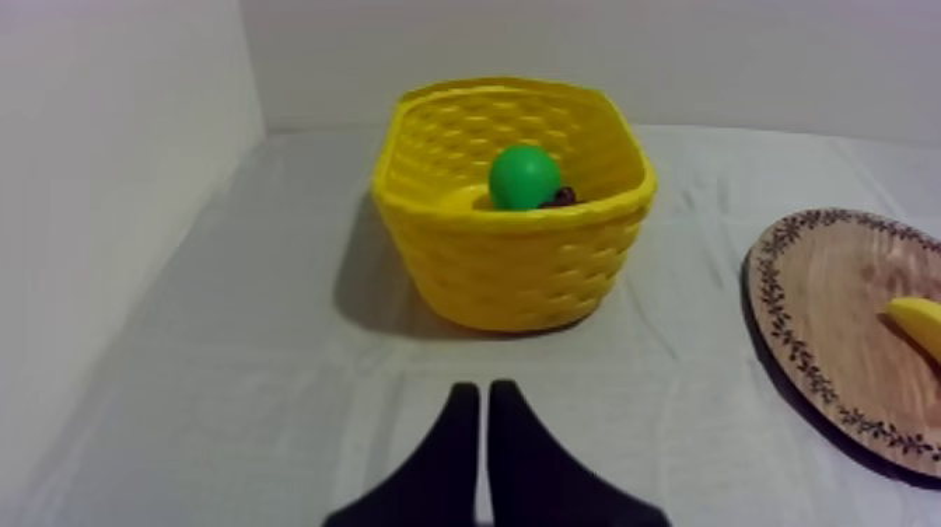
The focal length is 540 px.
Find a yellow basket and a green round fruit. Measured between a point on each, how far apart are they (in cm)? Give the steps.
Yellow basket: pixel (511, 267), depth ≈ 32.1 cm
Green round fruit: pixel (523, 177), depth ≈ 43.4 cm
Difference in the image plane ≈ 7.5 cm
Depth difference = 43.4 − 32.1 = 11.3 cm
Distance = √(difference in the image plane² + depth difference²) = √(7.5² + 11.3²) = 13.6 cm
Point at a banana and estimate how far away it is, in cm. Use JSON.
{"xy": [919, 323], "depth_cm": 31.8}
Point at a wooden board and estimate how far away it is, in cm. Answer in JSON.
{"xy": [826, 295], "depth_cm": 37.6}
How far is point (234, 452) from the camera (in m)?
0.311
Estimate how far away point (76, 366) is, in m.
0.345
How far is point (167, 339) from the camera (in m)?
0.395
